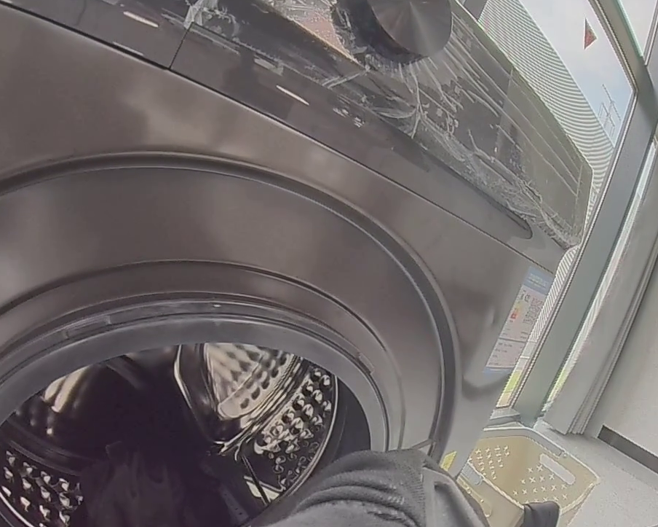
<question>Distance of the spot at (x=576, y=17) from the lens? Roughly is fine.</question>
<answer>Its depth is about 45 in.</answer>
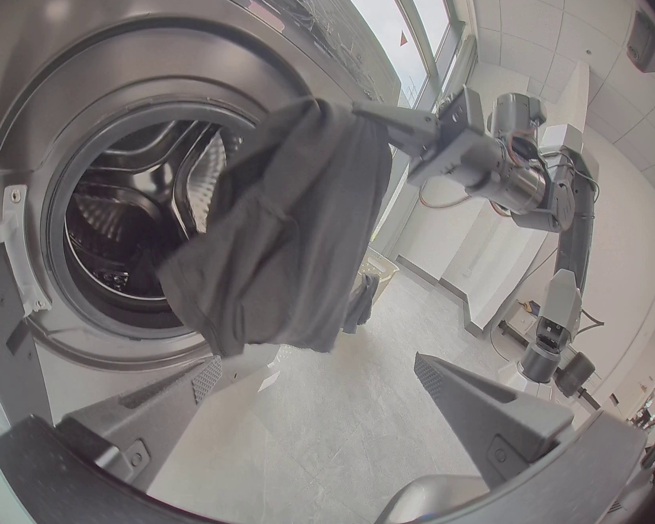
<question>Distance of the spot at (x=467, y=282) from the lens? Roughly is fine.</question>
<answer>Its depth is about 92 in.</answer>
